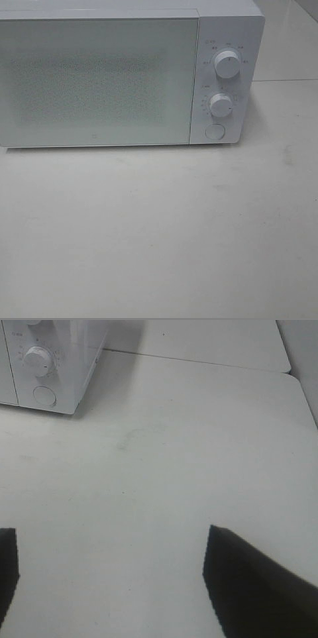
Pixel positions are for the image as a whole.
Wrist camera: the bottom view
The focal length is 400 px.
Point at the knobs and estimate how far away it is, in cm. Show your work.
Pixel: (38, 361)
Endpoints: (30, 347), (47, 373)
Size in pixels = sqrt((47 - 30)**2 + (373 - 347)**2) = 31 px
Real size ~ 3.9 cm
Distance from the camera = focal length * real size / size in pixels = 400 * 3.9 / 31 = 50.3 cm
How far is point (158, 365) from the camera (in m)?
0.60
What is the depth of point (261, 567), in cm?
9.2
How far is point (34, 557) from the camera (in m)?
0.39
